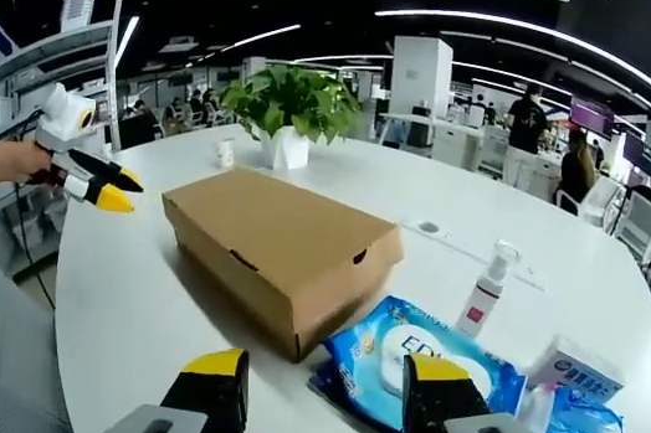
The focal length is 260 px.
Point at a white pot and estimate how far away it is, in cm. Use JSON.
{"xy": [285, 150], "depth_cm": 69.8}
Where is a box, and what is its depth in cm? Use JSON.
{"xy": [298, 256], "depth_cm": 21.5}
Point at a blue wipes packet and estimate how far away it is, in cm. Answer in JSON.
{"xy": [368, 351], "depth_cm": 20.1}
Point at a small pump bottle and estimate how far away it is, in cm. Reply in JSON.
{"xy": [486, 290], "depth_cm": 19.9}
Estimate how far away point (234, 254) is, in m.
0.212
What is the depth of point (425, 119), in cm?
323.0
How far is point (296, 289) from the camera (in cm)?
18.0
